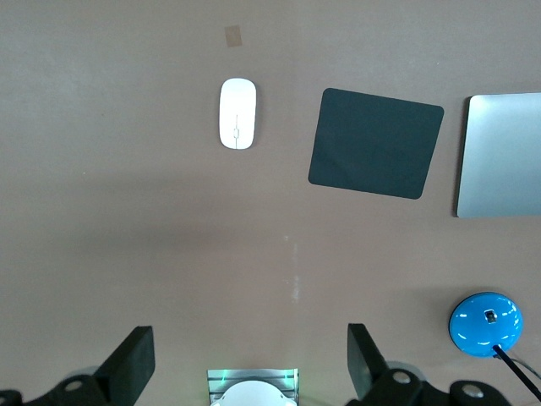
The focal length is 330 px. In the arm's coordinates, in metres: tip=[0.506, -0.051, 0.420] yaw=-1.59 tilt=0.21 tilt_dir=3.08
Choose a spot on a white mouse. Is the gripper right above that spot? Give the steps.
White mouse: pixel (237, 96)
Where the gripper would land: (269, 170)
Gap right in the picture ≈ -0.047 m
Gap up in the picture ≈ 0.124 m
Picture right, in the arm's axes = (cos(yaw), sin(yaw)) = (cos(-1.59), sin(-1.59)) = (-0.019, -1.000)
Picture up, in the arm's axes = (-sin(yaw), cos(yaw)) = (1.000, -0.019)
Move = gap right · picture right + gap up · picture up = -0.047 · (-0.019, -1.000) + 0.124 · (1.000, -0.019) = (0.125, 0.045) m
Target = tip + move = (0.506, -0.051) + (0.125, 0.045) = (0.631, -0.006) m
Length of the move = √(0.125² + 0.045²) = 0.133 m
Lined up (within 0.02 m)? 0.133 ≥ 0.02, so no
